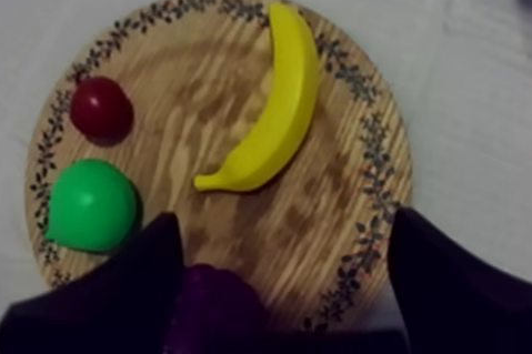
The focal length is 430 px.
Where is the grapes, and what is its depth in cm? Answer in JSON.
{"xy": [211, 309], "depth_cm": 25.8}
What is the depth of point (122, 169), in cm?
35.0
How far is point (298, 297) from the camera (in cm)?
30.2
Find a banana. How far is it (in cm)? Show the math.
Position in the image: (293, 92)
Opposite edges: (235, 191), (307, 25)
Span in pixels = √((307 - 235)² + (191 - 25)²) = 181 px
True span ≈ 14.0 cm
Distance from the camera = focal length · true span / span in pixels = 430 · 14.0 / 181 = 33.3 cm
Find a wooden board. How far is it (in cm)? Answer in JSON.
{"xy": [351, 76], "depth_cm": 34.2}
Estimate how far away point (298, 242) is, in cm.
31.6
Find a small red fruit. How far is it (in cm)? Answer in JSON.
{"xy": [100, 108], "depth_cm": 32.0}
